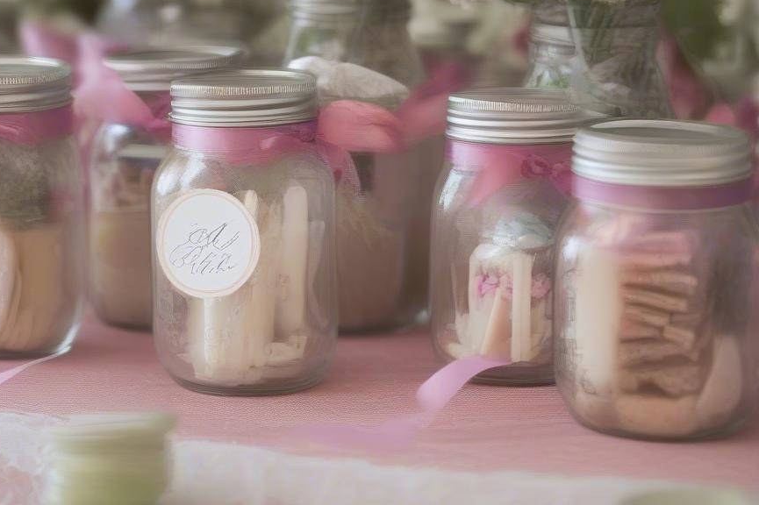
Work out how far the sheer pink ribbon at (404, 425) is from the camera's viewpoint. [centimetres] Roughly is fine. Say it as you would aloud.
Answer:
Eighty-one centimetres
